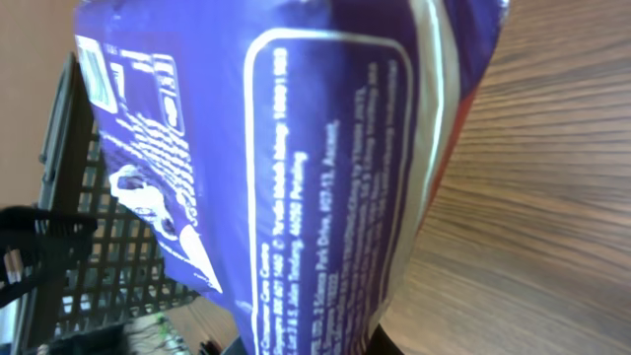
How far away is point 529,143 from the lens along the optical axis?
0.881ft

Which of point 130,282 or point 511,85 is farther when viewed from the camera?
point 130,282

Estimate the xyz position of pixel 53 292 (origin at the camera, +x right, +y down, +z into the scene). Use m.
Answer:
(-0.330, 0.148, 0.403)

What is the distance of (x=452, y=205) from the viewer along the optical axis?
30.8cm

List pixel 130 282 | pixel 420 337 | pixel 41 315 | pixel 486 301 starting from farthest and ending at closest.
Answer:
pixel 130 282 → pixel 41 315 → pixel 420 337 → pixel 486 301

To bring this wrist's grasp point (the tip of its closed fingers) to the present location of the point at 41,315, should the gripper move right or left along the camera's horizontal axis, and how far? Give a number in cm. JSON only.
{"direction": "left", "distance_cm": 33.9}

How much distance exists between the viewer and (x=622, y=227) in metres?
0.220

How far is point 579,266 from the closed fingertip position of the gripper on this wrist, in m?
0.243

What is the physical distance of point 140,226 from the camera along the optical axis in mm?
492

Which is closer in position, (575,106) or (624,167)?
(624,167)

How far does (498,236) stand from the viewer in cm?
27.5

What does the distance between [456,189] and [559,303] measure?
117 mm

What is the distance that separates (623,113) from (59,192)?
579 millimetres

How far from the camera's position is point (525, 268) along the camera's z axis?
0.257 meters

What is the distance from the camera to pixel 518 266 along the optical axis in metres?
0.261

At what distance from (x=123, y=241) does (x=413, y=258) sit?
0.417 metres

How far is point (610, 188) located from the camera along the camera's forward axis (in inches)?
8.96

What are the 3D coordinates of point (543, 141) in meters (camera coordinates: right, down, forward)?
(0.191, -0.029, 0.262)

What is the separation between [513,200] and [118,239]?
1.667 ft

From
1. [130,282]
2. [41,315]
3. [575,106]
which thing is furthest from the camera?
[130,282]

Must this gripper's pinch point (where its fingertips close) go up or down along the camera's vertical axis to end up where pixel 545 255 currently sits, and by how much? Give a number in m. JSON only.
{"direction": "down", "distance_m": 0.028}

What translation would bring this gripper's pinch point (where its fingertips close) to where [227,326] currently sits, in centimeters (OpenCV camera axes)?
(-15.0, 23.1, 46.7)

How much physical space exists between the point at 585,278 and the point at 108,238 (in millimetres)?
547

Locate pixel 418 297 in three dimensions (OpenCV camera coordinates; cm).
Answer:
(10.6, 12.1, 31.9)

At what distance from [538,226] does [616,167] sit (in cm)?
6.5

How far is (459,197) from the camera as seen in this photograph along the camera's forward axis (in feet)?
0.998

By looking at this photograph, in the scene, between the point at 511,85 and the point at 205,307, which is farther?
the point at 205,307
